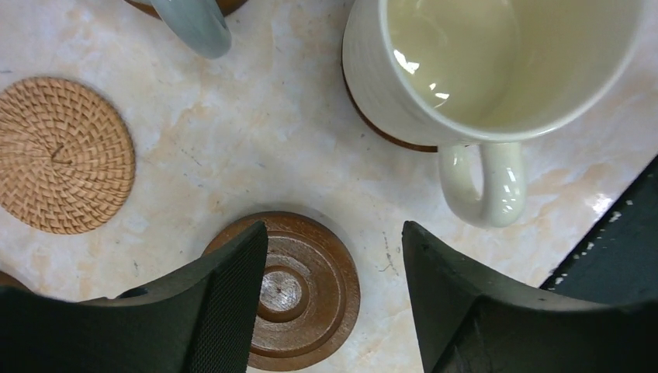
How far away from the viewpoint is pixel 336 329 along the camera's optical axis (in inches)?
8.69

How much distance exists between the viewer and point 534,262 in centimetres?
22.1

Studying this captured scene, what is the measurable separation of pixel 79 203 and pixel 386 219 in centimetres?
19.9

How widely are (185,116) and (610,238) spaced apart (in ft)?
0.930

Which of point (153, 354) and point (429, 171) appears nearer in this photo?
point (153, 354)

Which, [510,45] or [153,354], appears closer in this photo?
[153,354]

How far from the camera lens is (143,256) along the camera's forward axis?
225 mm

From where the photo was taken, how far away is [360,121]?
0.682ft

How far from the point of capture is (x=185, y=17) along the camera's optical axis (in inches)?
4.90

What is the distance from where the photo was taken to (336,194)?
0.216 m

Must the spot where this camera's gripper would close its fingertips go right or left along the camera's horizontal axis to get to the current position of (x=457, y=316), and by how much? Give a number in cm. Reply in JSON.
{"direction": "right", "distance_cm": 3.1}

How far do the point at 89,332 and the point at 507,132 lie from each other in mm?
124

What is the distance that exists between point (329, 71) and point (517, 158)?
0.121 meters

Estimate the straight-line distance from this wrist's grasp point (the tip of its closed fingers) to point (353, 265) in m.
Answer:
0.073

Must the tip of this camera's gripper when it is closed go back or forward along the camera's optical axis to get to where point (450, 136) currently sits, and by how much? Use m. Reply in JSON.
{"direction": "back", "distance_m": 0.022}

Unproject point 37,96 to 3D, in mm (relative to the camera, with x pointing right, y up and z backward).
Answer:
(-183, 55, -204)

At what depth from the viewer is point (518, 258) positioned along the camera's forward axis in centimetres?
22.1

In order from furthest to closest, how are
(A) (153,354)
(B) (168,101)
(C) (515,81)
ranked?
(B) (168,101) → (C) (515,81) → (A) (153,354)

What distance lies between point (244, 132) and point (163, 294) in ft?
0.496

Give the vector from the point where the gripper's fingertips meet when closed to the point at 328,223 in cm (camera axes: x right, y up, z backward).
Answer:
(-0.4, -0.5, -7.0)

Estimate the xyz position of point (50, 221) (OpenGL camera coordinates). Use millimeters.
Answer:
(-187, -23, -218)

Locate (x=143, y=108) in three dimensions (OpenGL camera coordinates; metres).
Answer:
(-0.120, 0.049, -0.209)

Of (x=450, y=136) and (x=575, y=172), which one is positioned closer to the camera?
(x=450, y=136)

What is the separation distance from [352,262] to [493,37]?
15.7 cm

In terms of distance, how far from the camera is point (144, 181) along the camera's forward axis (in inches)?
8.52

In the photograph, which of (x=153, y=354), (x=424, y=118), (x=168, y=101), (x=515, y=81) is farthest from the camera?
(x=168, y=101)

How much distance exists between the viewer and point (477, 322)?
0.237ft
